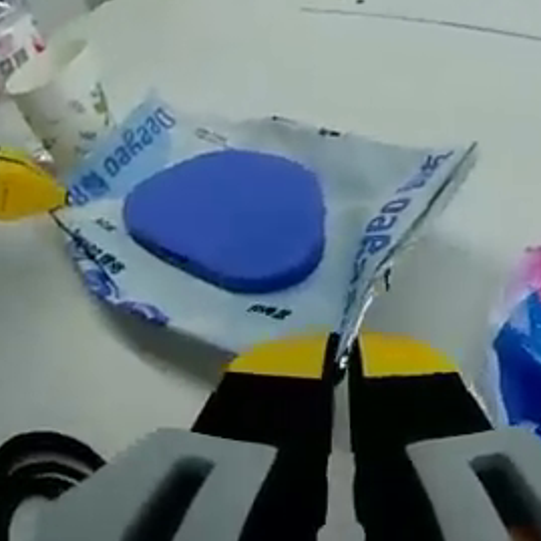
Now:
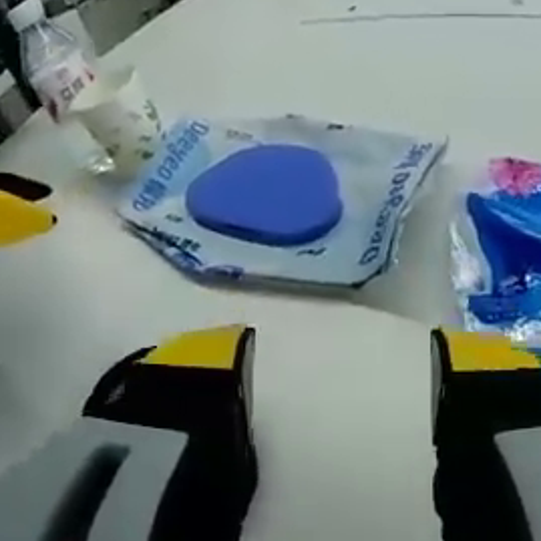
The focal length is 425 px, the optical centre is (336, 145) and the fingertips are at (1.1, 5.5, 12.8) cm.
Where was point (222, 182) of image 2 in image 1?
[172, 190]
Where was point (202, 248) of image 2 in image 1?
[125, 271]
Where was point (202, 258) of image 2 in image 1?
[121, 286]
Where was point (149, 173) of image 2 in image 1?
[93, 165]
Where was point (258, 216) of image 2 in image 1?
[206, 244]
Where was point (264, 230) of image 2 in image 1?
[209, 266]
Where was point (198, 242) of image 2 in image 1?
[122, 262]
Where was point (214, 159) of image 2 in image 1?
[171, 160]
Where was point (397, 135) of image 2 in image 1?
[404, 148]
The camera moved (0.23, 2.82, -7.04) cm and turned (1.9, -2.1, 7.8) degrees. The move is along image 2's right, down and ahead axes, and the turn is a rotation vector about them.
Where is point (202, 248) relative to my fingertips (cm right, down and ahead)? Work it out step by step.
Match in image 1: (125, 271)
Lens distortion: too large to triangulate
Depth by eye: about 24.1 cm
Right of the camera: about -8.1 cm
Down from the camera: about 6.2 cm
Offset = (right, down, depth) - fingertips = (-8.1, 6.2, 24.1) - (1.1, 5.5, 12.8) = (-9.2, 0.7, 11.3) cm
Between the fingers? no
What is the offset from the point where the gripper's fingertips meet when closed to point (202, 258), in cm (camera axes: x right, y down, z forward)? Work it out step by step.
Match in image 1: (121, 286)
Lens distortion: too large to triangulate
Depth by eye: about 23.3 cm
Right of the camera: about -7.8 cm
Down from the camera: about 6.6 cm
Offset = (right, down, depth) - fingertips = (-7.8, 6.6, 23.3) - (1.1, 5.5, 12.8) = (-8.9, 1.1, 10.5) cm
Between the fingers? no
